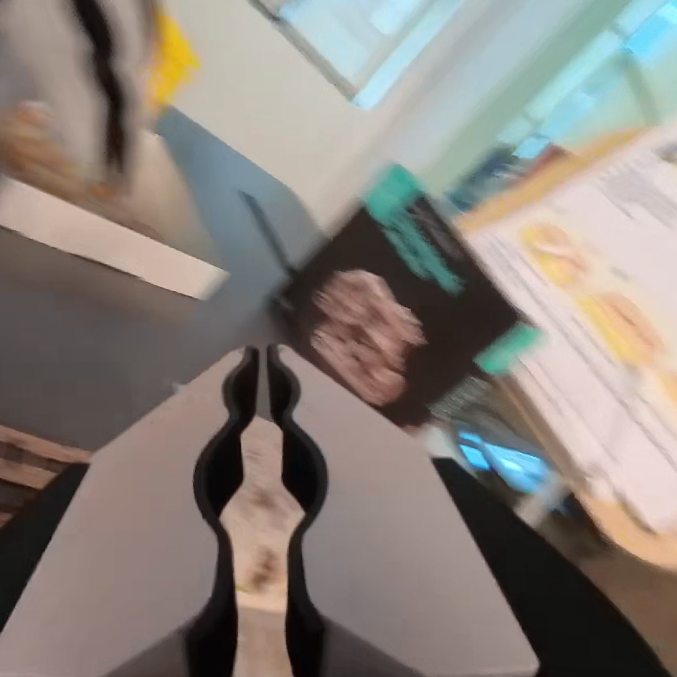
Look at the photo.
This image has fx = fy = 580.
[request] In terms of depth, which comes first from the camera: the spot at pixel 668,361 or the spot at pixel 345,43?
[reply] The spot at pixel 668,361
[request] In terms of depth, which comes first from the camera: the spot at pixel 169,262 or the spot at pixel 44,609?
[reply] The spot at pixel 44,609
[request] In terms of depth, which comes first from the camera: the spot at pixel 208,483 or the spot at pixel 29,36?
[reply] The spot at pixel 208,483
